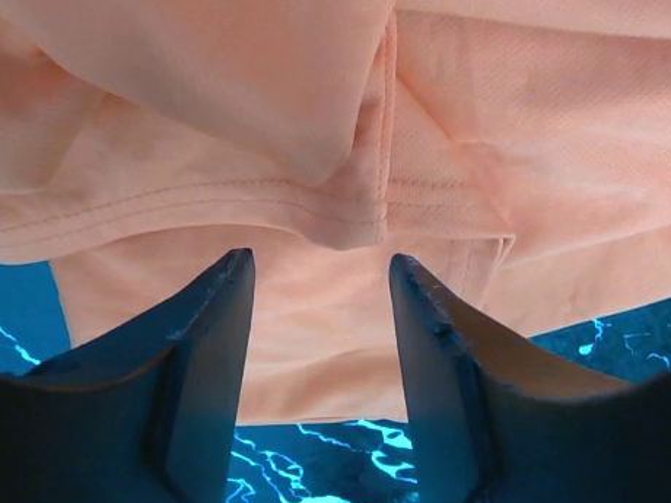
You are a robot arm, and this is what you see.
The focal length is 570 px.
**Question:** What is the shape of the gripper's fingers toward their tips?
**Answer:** Tapered, with blunt ends.

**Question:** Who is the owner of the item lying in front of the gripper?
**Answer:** The photo cannot show that.

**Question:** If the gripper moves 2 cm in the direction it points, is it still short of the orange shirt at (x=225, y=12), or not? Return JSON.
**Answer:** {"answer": true}

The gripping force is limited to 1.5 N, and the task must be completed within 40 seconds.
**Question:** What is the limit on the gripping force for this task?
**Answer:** 1.5 N.

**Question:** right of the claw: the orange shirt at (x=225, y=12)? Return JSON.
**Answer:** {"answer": false}

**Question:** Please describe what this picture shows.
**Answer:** Two dark gripper fingers are positioned over a peach-orange garment with stitched hems, which lies on a blue surface with pale, vein-like markings.

